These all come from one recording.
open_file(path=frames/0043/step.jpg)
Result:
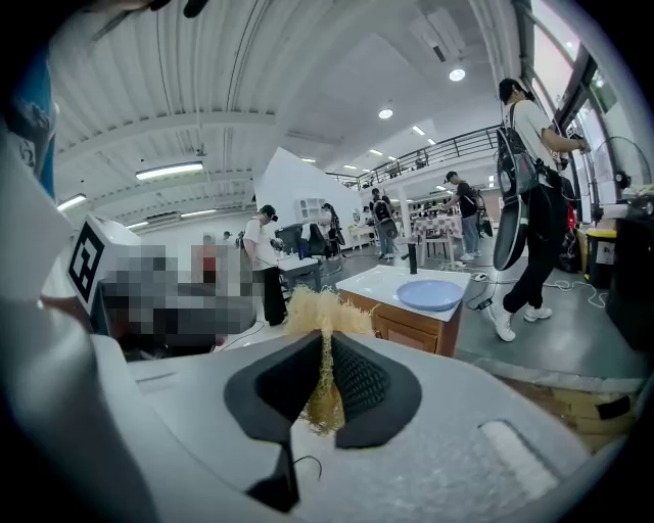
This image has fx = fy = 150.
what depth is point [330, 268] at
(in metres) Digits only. 3.35
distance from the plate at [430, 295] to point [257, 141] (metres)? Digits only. 3.12
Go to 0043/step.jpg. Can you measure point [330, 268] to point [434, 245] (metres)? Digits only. 2.22
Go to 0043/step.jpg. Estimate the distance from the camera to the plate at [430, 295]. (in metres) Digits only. 0.51
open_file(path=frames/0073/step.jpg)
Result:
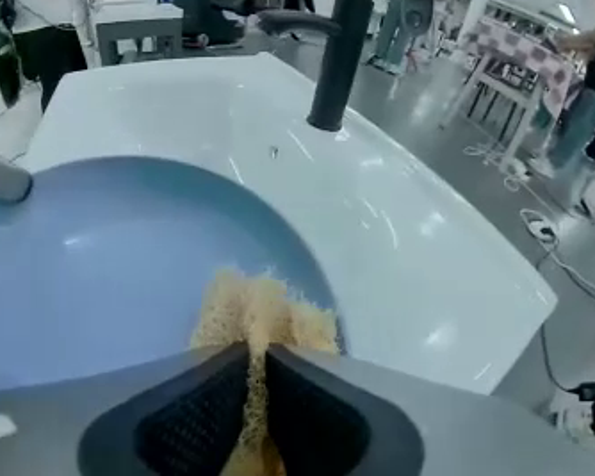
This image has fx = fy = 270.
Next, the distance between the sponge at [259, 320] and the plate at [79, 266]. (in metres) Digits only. 0.12
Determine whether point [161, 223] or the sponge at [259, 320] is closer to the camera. sponge at [259, 320]
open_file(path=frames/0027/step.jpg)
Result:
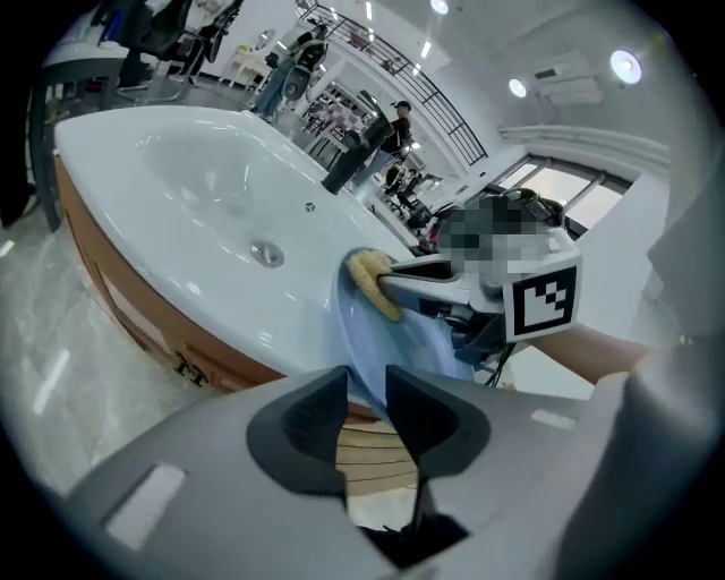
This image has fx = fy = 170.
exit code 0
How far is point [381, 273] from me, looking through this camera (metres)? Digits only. 0.19
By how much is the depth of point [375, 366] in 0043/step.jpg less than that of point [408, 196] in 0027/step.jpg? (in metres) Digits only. 3.68
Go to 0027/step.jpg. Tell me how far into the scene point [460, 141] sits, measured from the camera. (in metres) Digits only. 3.67
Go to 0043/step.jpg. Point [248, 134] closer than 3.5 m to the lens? yes
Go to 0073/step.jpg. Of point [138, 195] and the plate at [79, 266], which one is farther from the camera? point [138, 195]
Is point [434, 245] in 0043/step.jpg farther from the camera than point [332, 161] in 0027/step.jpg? yes
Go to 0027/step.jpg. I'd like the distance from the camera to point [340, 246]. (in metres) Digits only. 0.34
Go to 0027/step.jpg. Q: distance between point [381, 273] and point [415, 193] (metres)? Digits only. 4.46
